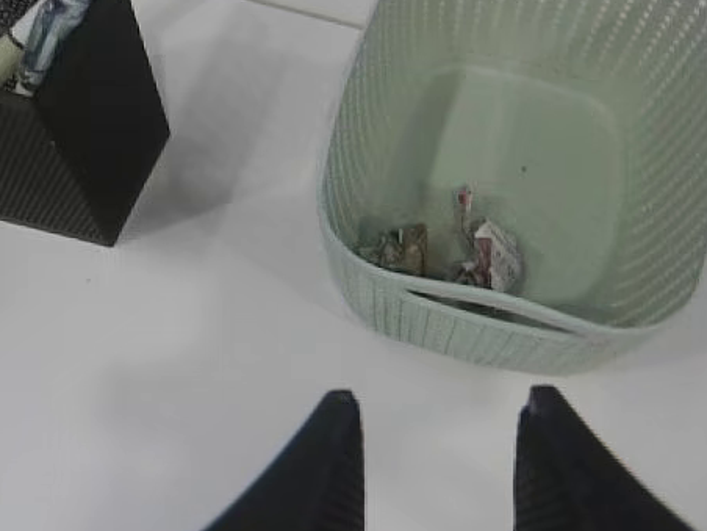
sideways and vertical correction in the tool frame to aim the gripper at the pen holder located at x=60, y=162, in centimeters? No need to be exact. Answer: Left 14 cm, down 2 cm.
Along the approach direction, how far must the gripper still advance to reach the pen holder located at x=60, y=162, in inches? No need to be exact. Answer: 8 in.
